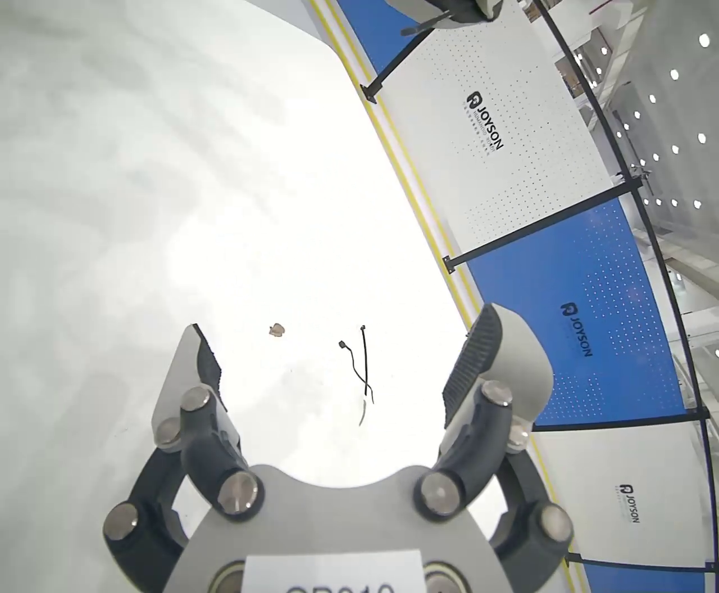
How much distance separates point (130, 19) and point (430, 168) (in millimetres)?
1773

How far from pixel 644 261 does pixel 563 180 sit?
584 mm

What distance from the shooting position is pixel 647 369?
57.20 inches

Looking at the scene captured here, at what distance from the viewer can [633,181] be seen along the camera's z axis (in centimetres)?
124.0

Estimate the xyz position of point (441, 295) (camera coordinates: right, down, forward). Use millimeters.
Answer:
(147, 8, 461)

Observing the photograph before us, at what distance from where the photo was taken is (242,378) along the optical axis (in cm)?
19.0

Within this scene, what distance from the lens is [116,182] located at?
17.1 cm

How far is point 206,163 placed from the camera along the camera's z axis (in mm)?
223

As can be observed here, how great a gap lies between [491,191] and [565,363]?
117.1cm

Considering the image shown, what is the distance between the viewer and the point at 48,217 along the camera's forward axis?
141mm

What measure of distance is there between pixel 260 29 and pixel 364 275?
0.345m

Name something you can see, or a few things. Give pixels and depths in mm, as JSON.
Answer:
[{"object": "table", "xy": [169, 168], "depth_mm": 199}, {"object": "brown scrap", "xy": [276, 330], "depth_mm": 220}]

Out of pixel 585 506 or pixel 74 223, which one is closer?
pixel 74 223

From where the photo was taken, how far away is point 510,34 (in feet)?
4.152

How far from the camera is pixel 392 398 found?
291mm

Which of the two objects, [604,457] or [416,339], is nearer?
[416,339]

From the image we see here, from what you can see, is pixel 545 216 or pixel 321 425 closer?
pixel 321 425

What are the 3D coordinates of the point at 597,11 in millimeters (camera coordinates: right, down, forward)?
(2972, -3402, 2885)
